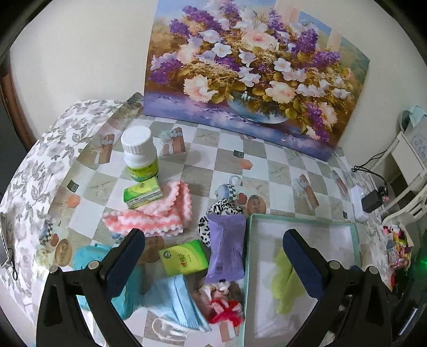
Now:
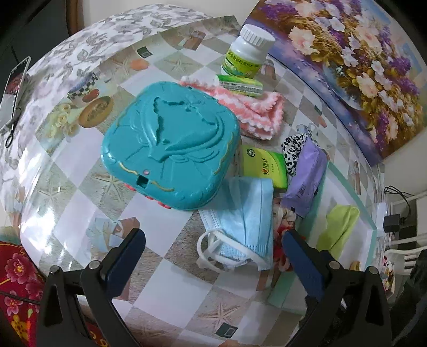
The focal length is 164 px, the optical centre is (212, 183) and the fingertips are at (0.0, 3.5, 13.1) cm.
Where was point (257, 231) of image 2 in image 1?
[184, 315]
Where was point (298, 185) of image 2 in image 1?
[214, 264]
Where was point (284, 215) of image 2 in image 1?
[212, 290]
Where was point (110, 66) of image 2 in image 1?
[55, 211]
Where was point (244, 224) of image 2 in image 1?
[174, 311]
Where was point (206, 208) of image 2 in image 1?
[149, 306]
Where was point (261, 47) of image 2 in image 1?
[141, 153]
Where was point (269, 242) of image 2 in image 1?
[199, 317]
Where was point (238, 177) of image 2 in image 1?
[162, 279]
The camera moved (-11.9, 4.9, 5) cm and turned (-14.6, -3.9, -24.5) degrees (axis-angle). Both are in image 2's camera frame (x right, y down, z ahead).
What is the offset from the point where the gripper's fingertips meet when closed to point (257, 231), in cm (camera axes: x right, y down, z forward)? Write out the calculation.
Match in image 1: (184, 315)
Lens distortion: too large to triangulate
Estimated depth ≈ 13.8 cm
Right of the camera ≈ 4.0 cm
Down from the camera ≈ 4.3 cm
Offset = (right, down, depth) - fingertips = (4.0, 4.3, 13.8) - (0.0, 3.5, 13.1) = (4.0, 0.8, 0.7) cm
If I closed now, would that point be between the fingertips? maybe
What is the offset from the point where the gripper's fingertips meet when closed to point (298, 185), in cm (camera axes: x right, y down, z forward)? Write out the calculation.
Match in image 1: (214, 264)
Lens distortion: too large to triangulate
Estimated depth ≈ 17.3 cm
Right of the camera ≈ 10.0 cm
Down from the camera ≈ 0.2 cm
Offset = (right, down, depth) - fingertips = (10.0, 0.2, 17.3) - (0.0, 3.5, 13.1) = (10.0, -3.3, 4.2) cm
If I closed now, would that point be between the fingertips? no
